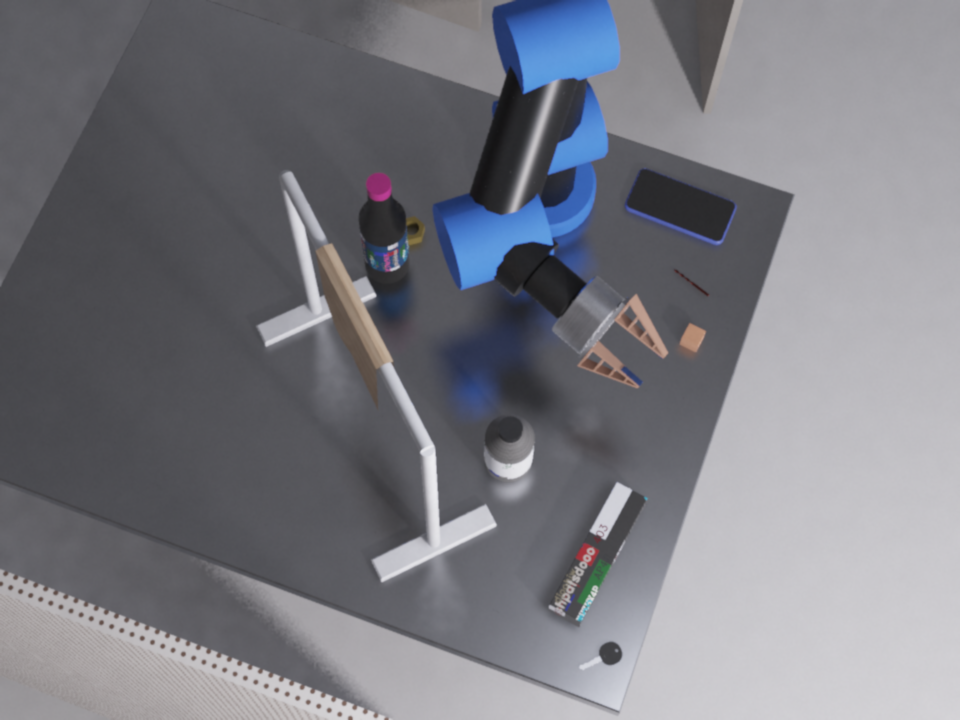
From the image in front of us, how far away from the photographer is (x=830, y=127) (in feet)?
9.658

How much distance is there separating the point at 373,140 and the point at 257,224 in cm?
20.1

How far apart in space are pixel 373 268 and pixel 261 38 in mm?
414

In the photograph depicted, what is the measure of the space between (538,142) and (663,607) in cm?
105.1

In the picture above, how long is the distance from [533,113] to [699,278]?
427mm

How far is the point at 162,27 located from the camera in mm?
2265

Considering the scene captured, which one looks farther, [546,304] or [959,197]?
[959,197]

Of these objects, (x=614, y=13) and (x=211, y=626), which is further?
(x=614, y=13)

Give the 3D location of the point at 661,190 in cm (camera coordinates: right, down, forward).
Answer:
(24.8, -23.1, 216.9)

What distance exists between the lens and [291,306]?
6.928ft

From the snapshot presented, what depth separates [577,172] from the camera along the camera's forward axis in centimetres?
214.8

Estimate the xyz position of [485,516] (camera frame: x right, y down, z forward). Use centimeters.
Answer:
(0.7, 19.7, 199.8)

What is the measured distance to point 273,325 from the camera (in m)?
2.089

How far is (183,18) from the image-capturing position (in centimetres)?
227.1

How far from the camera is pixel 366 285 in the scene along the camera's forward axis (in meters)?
2.111

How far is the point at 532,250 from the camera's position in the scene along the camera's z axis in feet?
6.123

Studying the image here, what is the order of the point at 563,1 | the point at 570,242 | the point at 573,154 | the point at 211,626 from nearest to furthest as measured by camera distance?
1. the point at 563,1
2. the point at 573,154
3. the point at 570,242
4. the point at 211,626

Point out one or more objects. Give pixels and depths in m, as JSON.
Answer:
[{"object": "block", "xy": [692, 337], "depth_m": 2.075}]
